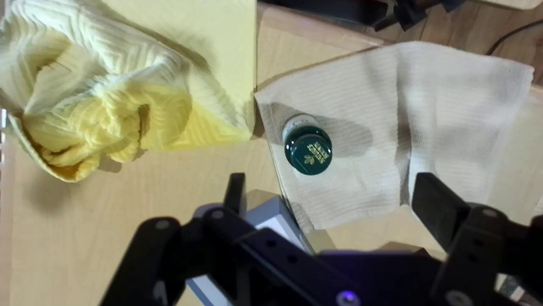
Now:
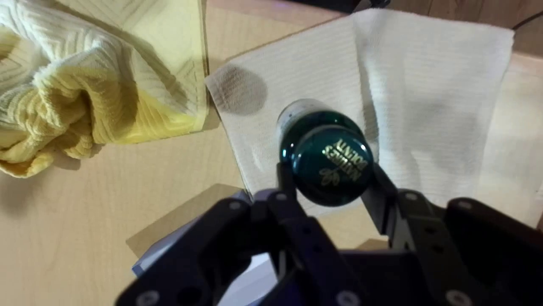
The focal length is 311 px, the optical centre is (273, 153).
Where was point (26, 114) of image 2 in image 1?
[86, 124]
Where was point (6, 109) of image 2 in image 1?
[66, 119]
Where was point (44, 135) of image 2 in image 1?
[101, 144]
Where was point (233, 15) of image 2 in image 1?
[285, 35]
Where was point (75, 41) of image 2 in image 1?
[137, 55]
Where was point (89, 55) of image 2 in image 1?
[156, 71]
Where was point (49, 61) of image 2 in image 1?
[106, 71]
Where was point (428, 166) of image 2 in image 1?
[448, 181]
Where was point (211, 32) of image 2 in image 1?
[262, 50]
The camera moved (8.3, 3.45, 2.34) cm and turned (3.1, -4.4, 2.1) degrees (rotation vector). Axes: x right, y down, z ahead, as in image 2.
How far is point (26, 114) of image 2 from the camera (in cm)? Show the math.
In image 1: (86, 124)
Lens distortion: small
Corrected for the turn = (86, 124) rotated by (-3.1, 4.4, -2.1) degrees = (117, 148)
Parallax in x = 117 - 26 = 91 px
Pixels from centre = 117 - 273 = -156 px
Depth = (focal length * move right - pixels from centre * move ahead) / parallax = (311 * 8.3 - (-156) * 2.34) / 91 = (2581.3 - (-365.04)) / 91 = 2946.34 / 91 = 32.4 cm
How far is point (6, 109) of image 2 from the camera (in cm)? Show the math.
In image 1: (66, 119)
Lens distortion: small
Corrected for the turn = (66, 119) rotated by (-3.1, 4.4, -2.1) degrees = (99, 144)
Parallax in x = 99 - 6 = 93 px
Pixels from centre = 99 - 273 = -174 px
Depth = (focal length * move right - pixels from centre * move ahead) / parallax = (311 * 8.3 - (-174) * 2.34) / 93 = (2581.3 - (-407.16)) / 93 = 2988.46 / 93 = 32.1 cm
